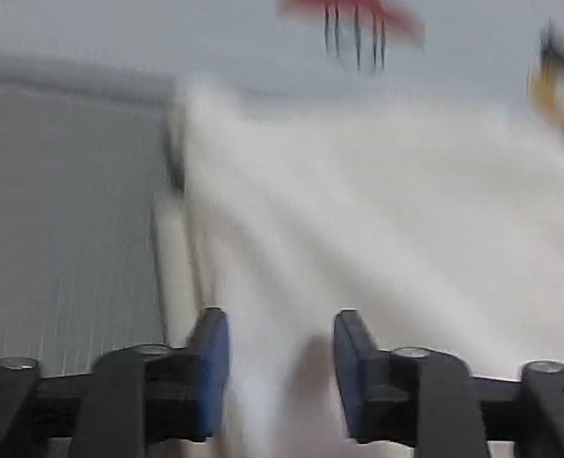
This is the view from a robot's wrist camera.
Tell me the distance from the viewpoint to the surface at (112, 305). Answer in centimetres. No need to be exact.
Approx. 21 cm
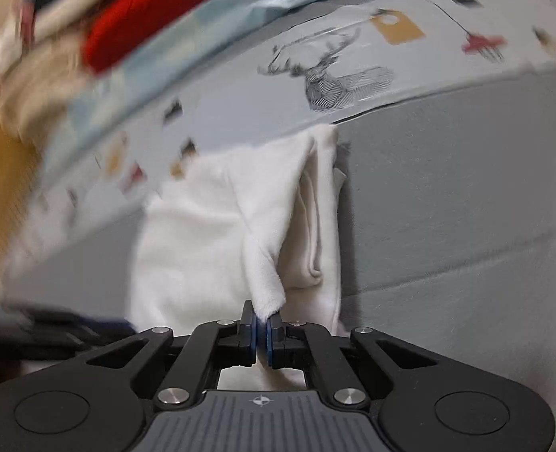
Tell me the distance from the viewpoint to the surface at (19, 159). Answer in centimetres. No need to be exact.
Approx. 99 cm
